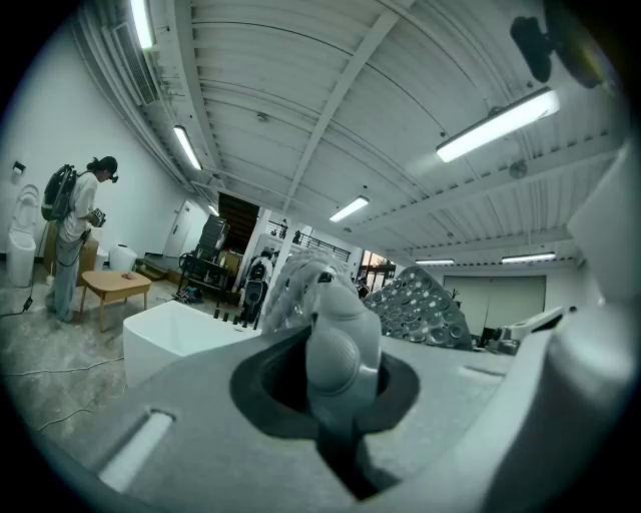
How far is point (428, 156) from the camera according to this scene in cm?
134.9

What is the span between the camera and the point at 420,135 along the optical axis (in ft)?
3.795

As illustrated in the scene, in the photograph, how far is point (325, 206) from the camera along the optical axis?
3.329 meters

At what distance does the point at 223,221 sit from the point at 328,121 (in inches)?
135.63

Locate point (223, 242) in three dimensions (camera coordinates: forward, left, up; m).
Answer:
(3.813, 2.665, 0.259)

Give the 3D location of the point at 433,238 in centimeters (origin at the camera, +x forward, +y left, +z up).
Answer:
(306.0, -266.2, 31.2)

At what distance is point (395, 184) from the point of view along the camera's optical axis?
6.555 feet

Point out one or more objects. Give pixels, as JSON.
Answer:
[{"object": "mat", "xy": [421, 307]}]

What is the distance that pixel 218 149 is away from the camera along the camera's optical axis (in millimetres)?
2129

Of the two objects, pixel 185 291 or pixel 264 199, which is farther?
pixel 264 199

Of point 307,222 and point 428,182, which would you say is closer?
point 428,182

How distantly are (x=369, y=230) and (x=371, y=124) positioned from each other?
2.432 m

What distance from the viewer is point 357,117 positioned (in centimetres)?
122.7

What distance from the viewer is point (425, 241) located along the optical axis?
332.7 cm

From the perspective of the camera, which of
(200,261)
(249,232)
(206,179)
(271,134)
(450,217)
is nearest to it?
(271,134)

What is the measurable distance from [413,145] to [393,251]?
11.596 feet

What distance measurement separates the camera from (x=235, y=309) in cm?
295.1

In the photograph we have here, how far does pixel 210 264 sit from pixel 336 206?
292.5 cm
